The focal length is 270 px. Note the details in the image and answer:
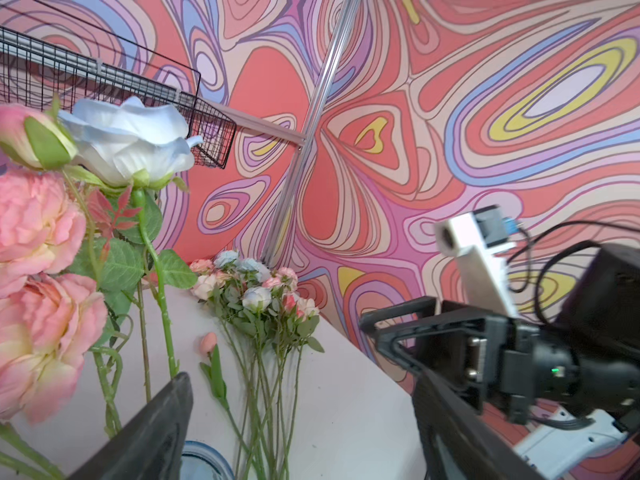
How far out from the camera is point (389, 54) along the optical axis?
2.426 ft

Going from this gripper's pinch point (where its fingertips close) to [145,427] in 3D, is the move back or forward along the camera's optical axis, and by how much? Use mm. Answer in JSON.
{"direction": "back", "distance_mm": 25}

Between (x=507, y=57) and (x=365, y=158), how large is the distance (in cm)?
36.5

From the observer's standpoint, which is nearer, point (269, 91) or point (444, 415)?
point (444, 415)

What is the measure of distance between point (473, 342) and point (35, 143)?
28.6 cm

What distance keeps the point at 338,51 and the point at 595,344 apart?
86.8cm

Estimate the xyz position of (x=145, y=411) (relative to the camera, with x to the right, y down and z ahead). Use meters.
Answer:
(-0.049, 0.045, 0.073)

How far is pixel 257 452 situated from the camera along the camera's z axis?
459 mm

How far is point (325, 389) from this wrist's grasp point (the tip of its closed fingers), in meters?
0.607

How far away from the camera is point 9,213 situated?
0.124 meters

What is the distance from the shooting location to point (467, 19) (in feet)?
2.079

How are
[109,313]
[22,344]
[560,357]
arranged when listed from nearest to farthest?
[22,344] → [109,313] → [560,357]

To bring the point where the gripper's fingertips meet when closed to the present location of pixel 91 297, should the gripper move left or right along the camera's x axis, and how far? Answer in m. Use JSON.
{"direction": "left", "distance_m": 0.126}

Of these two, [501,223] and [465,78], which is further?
[465,78]

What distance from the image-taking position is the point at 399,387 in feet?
2.416

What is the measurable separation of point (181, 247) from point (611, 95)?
3.270 ft

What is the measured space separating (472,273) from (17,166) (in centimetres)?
32.0

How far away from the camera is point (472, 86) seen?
0.639m

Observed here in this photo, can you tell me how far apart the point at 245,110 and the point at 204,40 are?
0.170 meters

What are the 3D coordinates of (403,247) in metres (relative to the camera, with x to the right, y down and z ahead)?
(0.228, 0.020, 0.765)

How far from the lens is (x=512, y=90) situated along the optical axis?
60.1 cm

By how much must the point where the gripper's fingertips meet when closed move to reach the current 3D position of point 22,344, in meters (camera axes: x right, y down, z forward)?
(-0.138, -0.002, 0.027)

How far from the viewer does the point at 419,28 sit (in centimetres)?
69.1

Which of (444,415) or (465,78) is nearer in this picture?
(444,415)

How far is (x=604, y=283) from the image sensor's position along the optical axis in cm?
20.9

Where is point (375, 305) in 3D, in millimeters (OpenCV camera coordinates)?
(165, 185, 829)

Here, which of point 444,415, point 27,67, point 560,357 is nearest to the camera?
point 444,415
